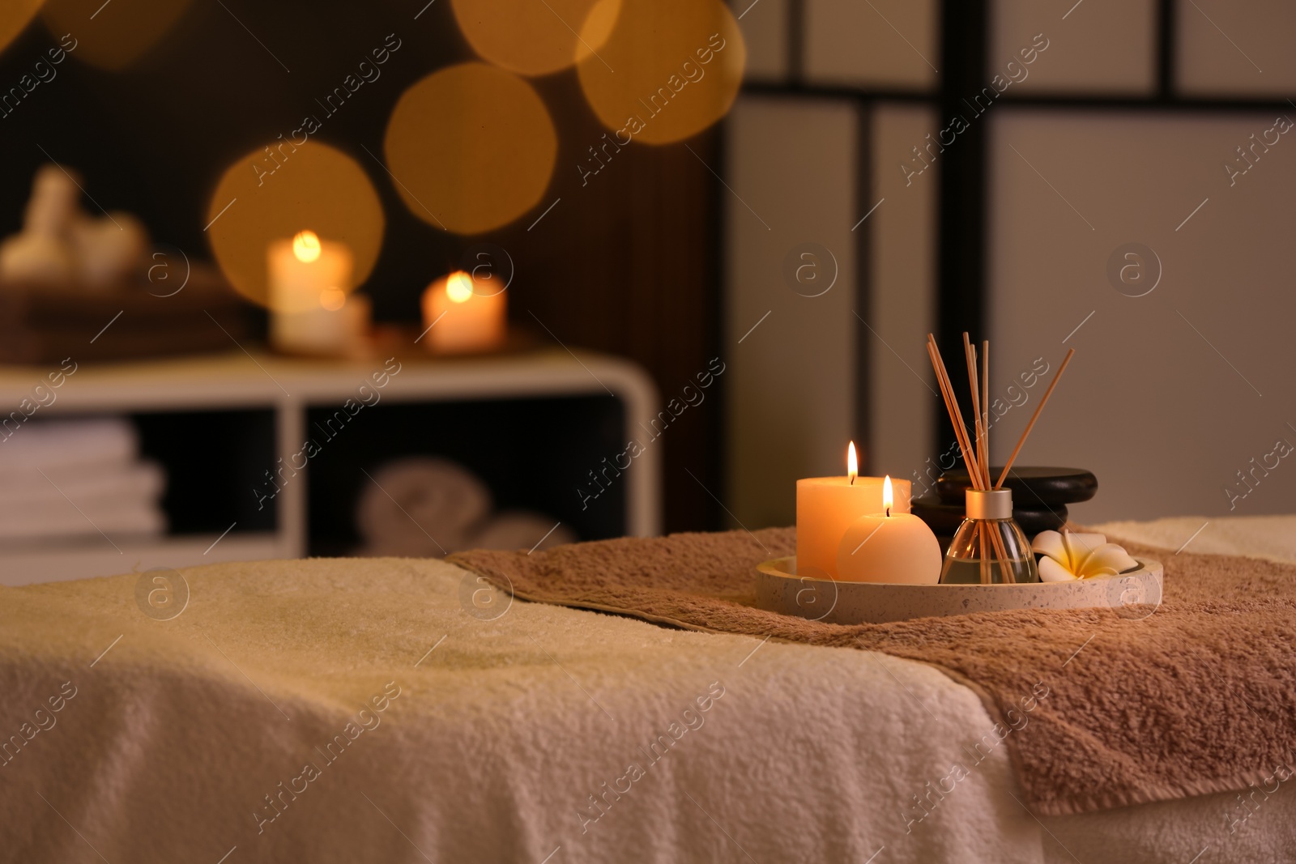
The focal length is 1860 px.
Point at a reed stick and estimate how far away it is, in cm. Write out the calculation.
Position in the image: (986, 453)
Edge pixels: (982, 342), (1008, 583)
Size in pixels = sqrt((1008 - 982)^2 + (583 - 342)^2) = 242 px
Real size: about 15.5 cm
Depth = focal length * real size / size in pixels = 1860 * 15.5 / 242 = 119.1 cm
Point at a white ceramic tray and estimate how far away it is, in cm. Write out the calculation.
Position in the image: (946, 598)
Edge pixels: (756, 595), (1160, 595)
Size in pixels = 1160 - 756 = 404 px
Real size: about 25.6 cm
Depth = focal length * real size / size in pixels = 1860 * 25.6 / 404 = 117.9 cm
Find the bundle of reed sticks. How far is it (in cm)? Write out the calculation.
Position in the image: (982, 429)
Edge pixels: (965, 333), (1008, 582)
Size in pixels = sqrt((1008 - 965)^2 + (582 - 333)^2) = 253 px
Real size: about 16.7 cm
Depth = focal length * real size / size in pixels = 1860 * 16.7 / 253 = 122.8 cm
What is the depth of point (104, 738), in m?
0.99
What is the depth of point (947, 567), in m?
1.21
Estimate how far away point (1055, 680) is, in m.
1.02
